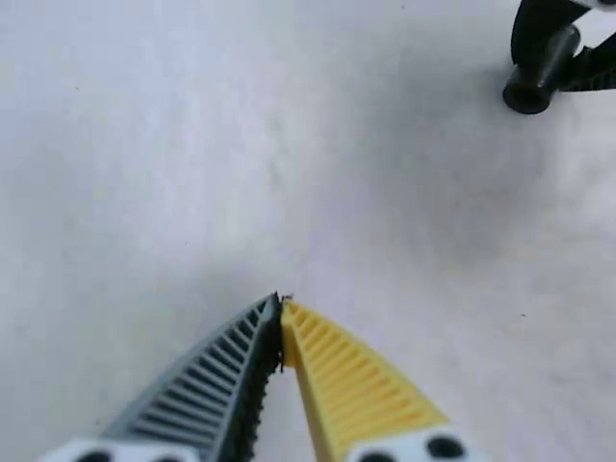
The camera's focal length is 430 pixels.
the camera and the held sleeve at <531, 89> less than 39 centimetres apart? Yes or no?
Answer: Yes.
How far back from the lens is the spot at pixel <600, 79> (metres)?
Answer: 0.167 metres.
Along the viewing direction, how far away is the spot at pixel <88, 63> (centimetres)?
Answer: 19.6 centimetres.
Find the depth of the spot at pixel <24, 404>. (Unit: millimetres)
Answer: 151 millimetres.
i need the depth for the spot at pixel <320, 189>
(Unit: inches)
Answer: 6.7 inches.
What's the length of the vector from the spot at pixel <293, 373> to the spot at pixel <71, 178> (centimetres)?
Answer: 11.9 centimetres.
